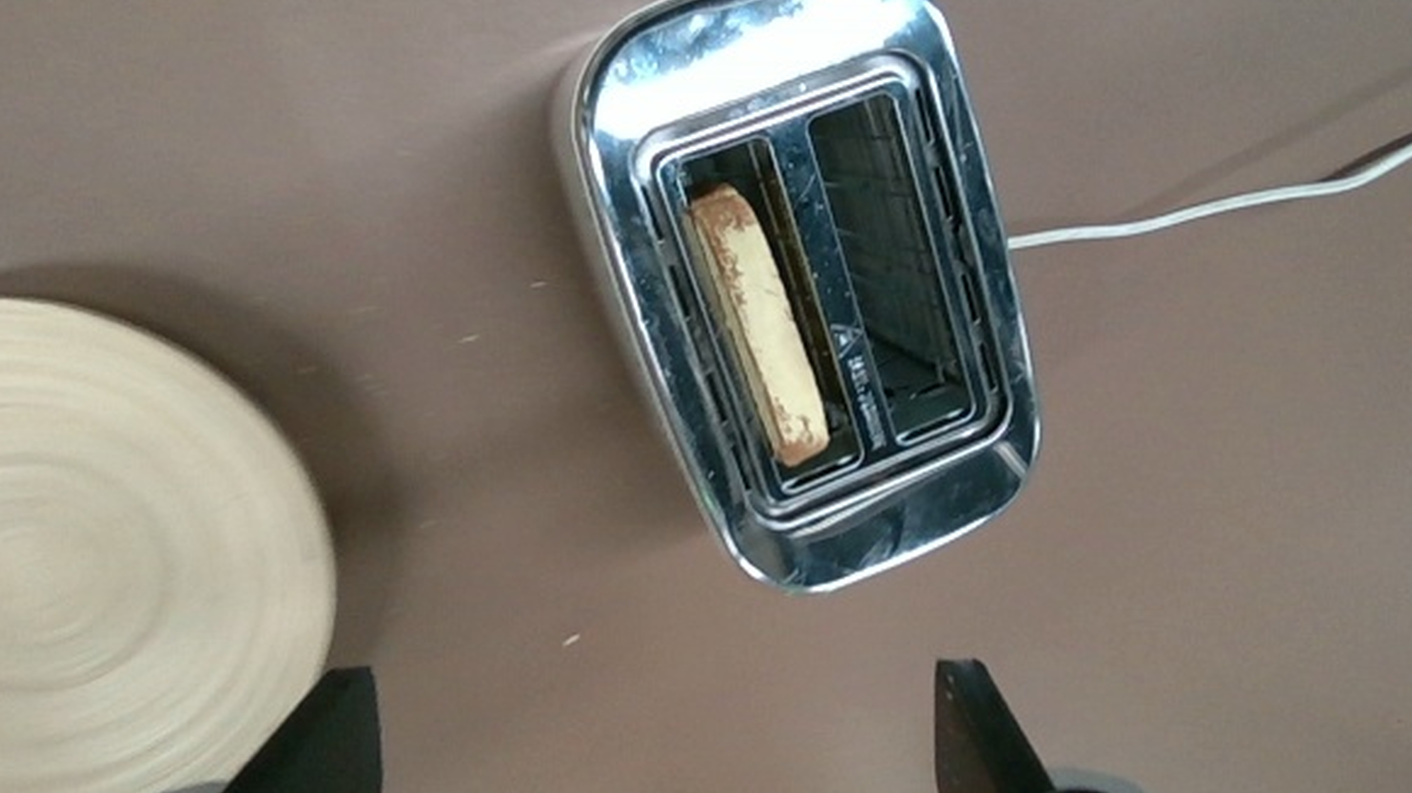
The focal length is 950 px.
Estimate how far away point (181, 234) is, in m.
0.47
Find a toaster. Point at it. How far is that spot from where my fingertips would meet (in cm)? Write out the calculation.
Where the fingertips would meet: at (659, 679), depth ≈ 16.4 cm
Toaster: at (777, 186), depth ≈ 35.7 cm
Ahead = object depth - fingertip depth = 35.7 - 16.4 = 19.3 cm
Right of the fingertips ≈ 3.2 cm
Down from the fingertips ≈ -11.7 cm
Straight-line distance = √(ahead² + right² + down²) = √(19.3² + 3.2² + (-11.7)²) = 22.8 cm
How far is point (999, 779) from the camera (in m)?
0.11
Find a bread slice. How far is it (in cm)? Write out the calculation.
Pixel: (733, 254)
Edges: (711, 191), (808, 459)
Apparent size = √((808 - 711)² + (459 - 191)²) = 285 px
Actual size ≈ 11.1 cm
Distance = focal length × actual size / apparent size = 950 × 11.1 / 285 = 37.0 cm
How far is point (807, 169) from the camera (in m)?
0.36
